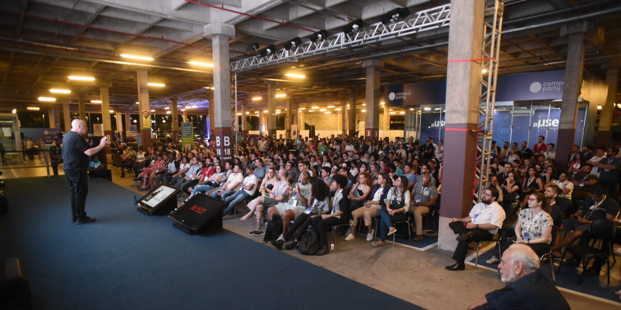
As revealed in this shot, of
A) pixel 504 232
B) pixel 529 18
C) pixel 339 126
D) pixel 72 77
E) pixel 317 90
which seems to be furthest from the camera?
pixel 339 126

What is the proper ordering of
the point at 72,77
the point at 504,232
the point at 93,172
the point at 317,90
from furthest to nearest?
the point at 317,90
the point at 72,77
the point at 93,172
the point at 504,232

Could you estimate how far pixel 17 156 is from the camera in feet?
48.7

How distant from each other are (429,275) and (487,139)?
2600mm

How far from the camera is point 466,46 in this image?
447 centimetres

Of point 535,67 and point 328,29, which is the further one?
point 535,67

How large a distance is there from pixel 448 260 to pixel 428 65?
1323 cm

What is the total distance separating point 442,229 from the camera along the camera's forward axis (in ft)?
16.0

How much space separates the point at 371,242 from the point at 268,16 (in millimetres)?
7200

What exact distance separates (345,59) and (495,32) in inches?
369

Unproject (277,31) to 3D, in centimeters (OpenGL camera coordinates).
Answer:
(-115, 427, -1051)

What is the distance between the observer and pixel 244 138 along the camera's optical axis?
2427 cm

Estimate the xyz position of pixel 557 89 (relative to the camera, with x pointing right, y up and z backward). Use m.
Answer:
(8.86, 2.37, -10.92)

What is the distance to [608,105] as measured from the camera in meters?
14.8

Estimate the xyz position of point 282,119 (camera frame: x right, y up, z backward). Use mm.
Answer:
(-4751, 5972, -51219)

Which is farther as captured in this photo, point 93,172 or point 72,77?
point 72,77

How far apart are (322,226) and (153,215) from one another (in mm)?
2981

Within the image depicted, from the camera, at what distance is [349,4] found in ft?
28.4

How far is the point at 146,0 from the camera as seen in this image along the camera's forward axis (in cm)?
800

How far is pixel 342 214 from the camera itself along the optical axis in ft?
15.7

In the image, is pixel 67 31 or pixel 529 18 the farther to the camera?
pixel 67 31

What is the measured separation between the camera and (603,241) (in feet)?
12.8

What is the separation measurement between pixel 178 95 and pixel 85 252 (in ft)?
83.5
